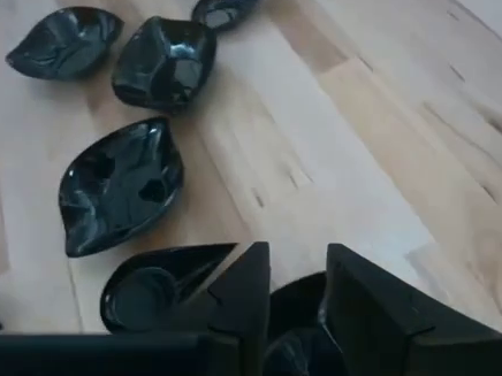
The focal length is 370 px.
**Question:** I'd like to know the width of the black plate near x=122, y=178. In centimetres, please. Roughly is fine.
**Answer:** Approx. 9 cm.

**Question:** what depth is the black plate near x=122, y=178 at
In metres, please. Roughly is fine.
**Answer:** Approx. 0.25 m.

